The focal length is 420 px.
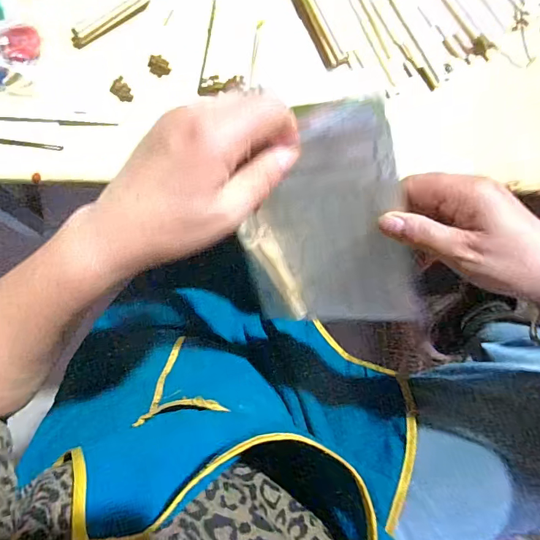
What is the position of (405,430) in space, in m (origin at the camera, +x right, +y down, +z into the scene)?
(0.127, 0.157, 0.434)

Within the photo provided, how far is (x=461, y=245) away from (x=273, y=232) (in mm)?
142

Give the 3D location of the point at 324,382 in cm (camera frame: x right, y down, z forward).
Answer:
(6.1, 13.7, 52.3)

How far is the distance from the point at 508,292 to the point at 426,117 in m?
0.20

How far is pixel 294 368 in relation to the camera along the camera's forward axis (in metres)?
0.55

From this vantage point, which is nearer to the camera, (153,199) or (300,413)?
(153,199)

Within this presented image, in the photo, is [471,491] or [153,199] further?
[471,491]

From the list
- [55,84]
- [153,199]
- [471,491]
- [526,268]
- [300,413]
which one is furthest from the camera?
[300,413]

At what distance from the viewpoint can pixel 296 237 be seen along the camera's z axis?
36.9 centimetres

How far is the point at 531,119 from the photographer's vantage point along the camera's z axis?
439 mm

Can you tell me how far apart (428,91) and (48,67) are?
0.35m

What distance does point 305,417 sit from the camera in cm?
48.4

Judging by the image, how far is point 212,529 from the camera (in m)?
0.25

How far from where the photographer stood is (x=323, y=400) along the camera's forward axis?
1.636 ft

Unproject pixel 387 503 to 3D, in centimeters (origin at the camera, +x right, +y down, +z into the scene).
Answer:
(10.5, 21.8, 41.3)

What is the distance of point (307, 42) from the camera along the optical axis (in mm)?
401

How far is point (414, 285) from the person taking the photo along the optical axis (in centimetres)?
37.0

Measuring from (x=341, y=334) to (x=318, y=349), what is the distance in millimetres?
293

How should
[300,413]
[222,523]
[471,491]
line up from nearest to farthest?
1. [222,523]
2. [471,491]
3. [300,413]

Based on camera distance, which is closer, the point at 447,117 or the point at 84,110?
the point at 84,110

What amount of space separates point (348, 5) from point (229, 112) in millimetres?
274

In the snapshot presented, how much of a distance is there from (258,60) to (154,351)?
0.36 meters

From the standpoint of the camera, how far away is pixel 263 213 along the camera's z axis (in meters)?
0.36
